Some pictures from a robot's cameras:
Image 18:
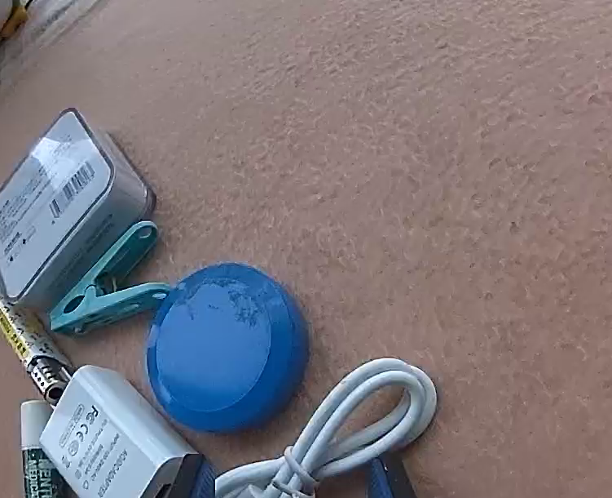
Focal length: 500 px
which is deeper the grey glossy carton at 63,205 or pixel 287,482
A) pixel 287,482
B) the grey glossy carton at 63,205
B
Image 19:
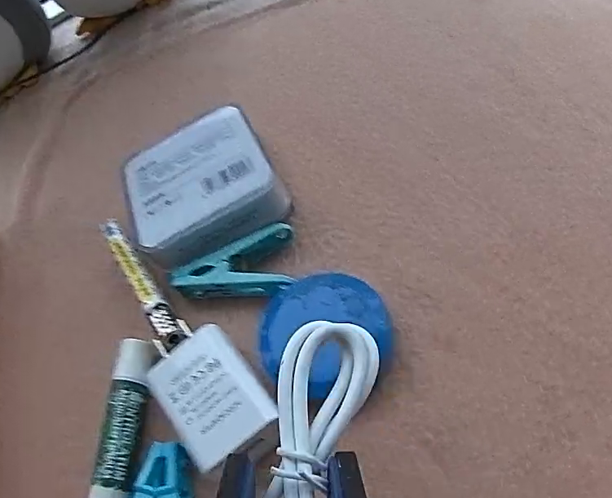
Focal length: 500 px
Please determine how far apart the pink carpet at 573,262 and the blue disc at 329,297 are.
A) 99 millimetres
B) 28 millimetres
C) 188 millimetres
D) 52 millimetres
A
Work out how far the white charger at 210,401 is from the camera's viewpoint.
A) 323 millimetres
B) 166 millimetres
B
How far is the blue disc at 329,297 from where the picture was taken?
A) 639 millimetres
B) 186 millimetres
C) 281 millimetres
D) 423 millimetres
B
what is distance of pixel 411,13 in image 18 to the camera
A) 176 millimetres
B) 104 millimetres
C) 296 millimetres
A
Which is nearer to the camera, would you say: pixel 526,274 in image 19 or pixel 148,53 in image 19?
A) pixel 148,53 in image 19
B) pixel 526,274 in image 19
B
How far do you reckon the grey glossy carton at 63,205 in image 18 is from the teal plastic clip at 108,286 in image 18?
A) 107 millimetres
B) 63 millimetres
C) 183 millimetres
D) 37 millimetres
D
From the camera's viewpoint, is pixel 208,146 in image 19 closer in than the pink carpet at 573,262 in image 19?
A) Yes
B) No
B
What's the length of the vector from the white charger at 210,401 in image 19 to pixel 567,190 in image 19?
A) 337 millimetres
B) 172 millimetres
B
